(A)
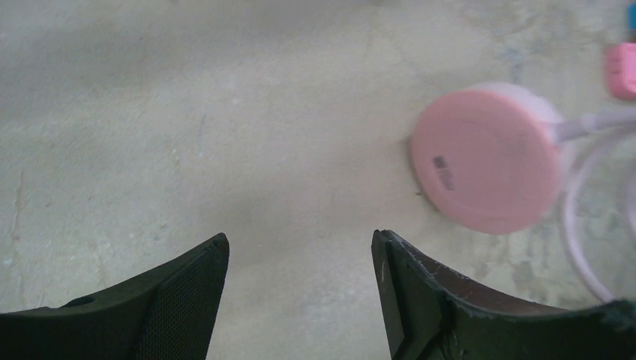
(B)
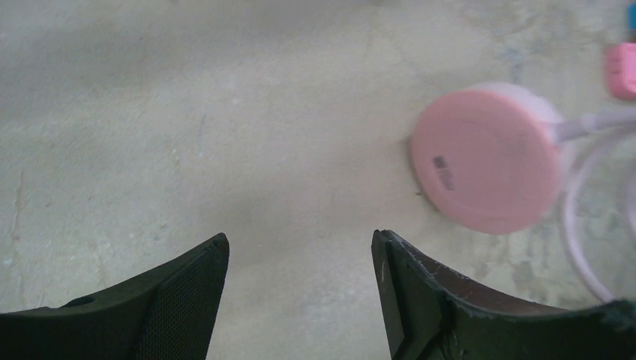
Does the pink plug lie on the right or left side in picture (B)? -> right
